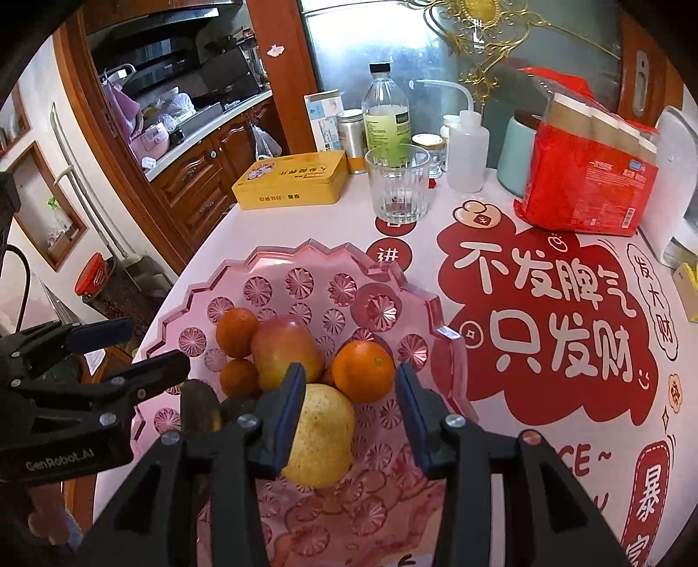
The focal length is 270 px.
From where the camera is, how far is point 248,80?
4.130 ft

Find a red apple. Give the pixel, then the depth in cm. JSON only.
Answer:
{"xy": [286, 349], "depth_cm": 18.7}

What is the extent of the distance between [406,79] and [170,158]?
1.054 metres

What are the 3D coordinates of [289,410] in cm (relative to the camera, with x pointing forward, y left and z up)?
(8.8, 2.2, -3.9)

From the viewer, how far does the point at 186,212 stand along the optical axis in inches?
41.25

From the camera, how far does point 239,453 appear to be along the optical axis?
61 millimetres

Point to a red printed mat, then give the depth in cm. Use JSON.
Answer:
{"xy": [545, 314], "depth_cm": 23.2}

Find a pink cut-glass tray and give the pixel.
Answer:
(271, 262)

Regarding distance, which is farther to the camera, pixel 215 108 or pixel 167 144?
pixel 215 108

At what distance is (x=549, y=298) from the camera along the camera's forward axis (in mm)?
242

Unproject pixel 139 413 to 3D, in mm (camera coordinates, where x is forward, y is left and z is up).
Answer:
(165, 187, -101)

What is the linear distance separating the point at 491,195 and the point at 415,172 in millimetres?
168

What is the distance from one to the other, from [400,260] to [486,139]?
230 mm

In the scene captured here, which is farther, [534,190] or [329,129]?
[329,129]

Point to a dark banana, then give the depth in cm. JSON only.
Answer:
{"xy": [201, 406], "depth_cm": 15.0}

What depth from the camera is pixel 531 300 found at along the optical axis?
0.804 feet

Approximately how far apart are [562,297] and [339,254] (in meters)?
0.260

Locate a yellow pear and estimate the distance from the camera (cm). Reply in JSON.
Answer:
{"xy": [323, 436], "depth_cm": 14.4}

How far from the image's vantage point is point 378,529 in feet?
0.375

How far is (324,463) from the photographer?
0.460 feet

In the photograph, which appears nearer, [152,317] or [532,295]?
[532,295]

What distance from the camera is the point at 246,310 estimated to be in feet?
0.733
